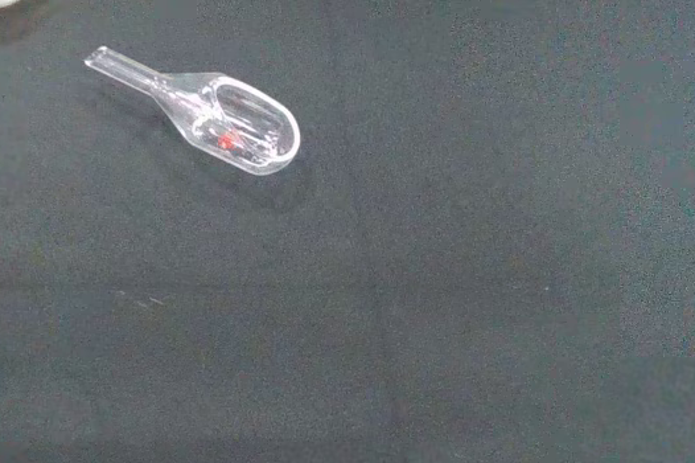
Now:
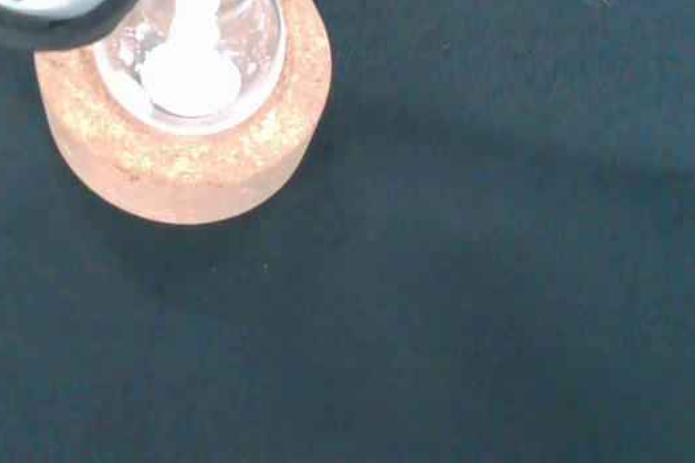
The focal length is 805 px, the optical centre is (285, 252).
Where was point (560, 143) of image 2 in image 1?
[115, 443]
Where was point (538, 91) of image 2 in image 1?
[94, 399]
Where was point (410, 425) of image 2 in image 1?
out of view
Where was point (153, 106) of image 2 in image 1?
out of view
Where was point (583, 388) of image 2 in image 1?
out of view
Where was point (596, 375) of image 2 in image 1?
out of view
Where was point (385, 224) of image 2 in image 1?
out of view
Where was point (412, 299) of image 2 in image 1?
out of view
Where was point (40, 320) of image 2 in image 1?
out of view
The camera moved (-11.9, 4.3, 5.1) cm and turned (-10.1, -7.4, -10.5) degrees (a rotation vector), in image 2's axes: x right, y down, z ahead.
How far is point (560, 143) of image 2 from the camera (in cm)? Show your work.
Same point in image 1: (115, 443)
Lens distortion: small
Corrected for the turn = (115, 443) rotated by (10.1, 7.4, 10.5) degrees = (206, 273)
Disparity in x = 206 − 560 = -354 px
Pixels from centre = 206 − 285 = -79 px
Depth = (focal length × move right − pixels from centre × move ahead) / disparity = (805 × (-11.9) − (-79) × 5.1) / (-354) = (-9579.5 − (-402.9)) / (-354) = -9176.6 / (-354) = 25.9 cm
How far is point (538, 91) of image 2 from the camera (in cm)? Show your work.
Same point in image 1: (94, 399)
Lens distortion: small
Corrected for the turn = (94, 399) rotated by (10.1, 7.4, 10.5) degrees = (193, 228)
Disparity in x = 193 − 538 = -345 px
Pixels from centre = 193 − 285 = -92 px
Depth = (focal length × move right − pixels from centre × move ahead) / disparity = (805 × (-11.9) − (-92) × 5.1) / (-345) = (-9579.5 − (-469.2)) / (-345) = -9110.3 / (-345) = 26.4 cm
